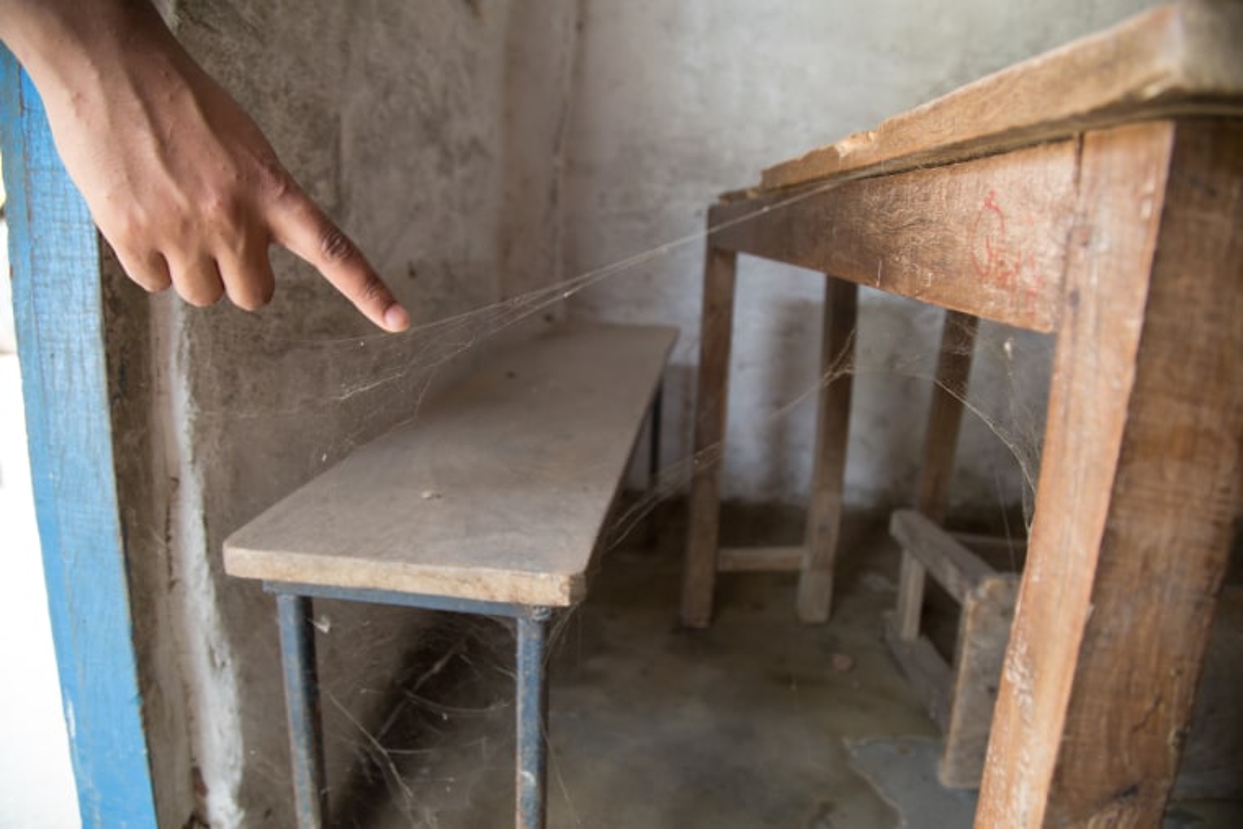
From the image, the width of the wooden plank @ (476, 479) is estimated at 25 centimeters.
